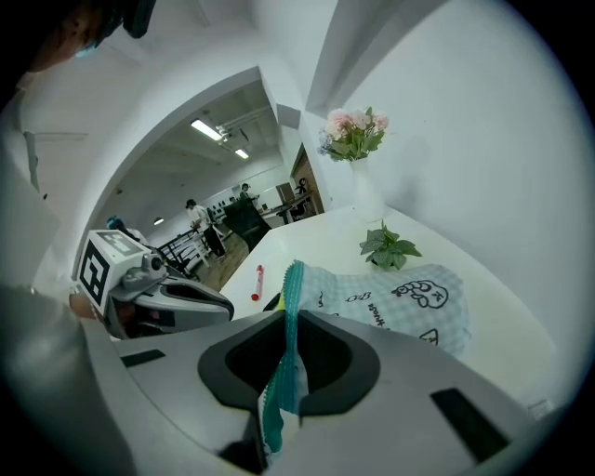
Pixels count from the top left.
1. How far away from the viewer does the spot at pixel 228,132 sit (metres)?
2.829 meters or so.
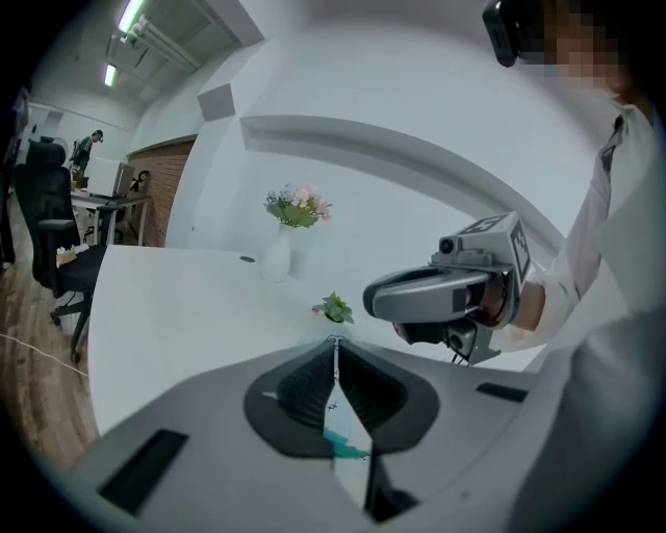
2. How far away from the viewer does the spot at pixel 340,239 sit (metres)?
0.745 meters or so.
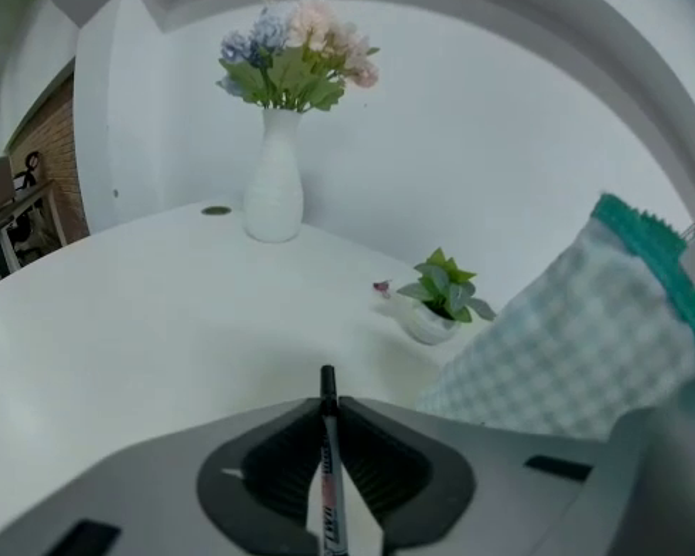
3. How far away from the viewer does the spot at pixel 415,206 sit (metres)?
0.540 meters or so.
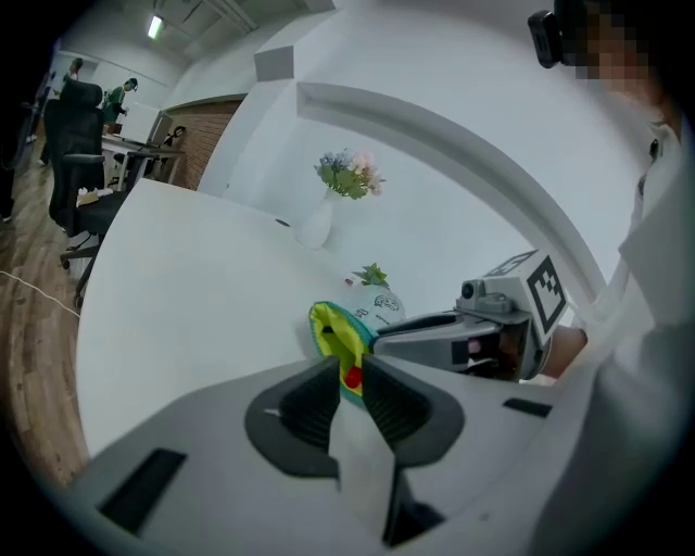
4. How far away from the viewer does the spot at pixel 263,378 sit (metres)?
0.072 meters or so.
